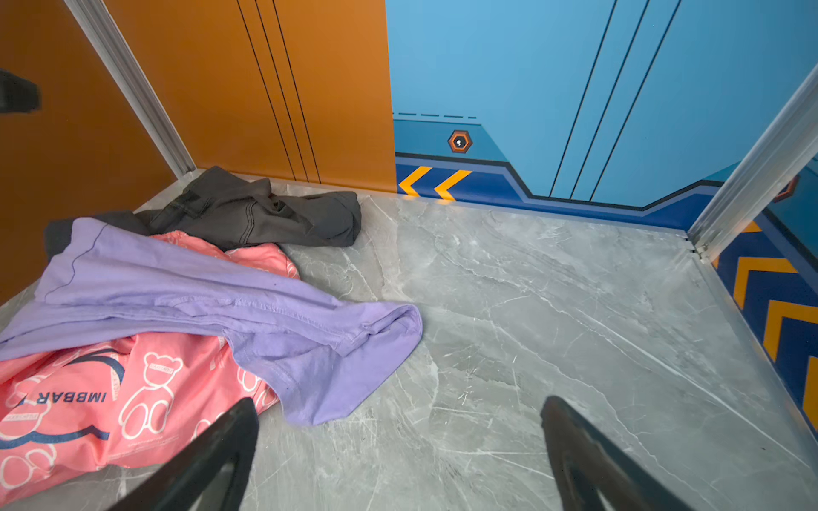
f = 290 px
the on-screen vertical direction for getting the coral-pink printed garment near 117,401 to the lilac cloth near 126,284 is up
The correct sideways move for the gripper to avoid the coral-pink printed garment near 117,401 is to the right.
Compared with the lilac cloth near 126,284, the jaws are further to the right in the image.
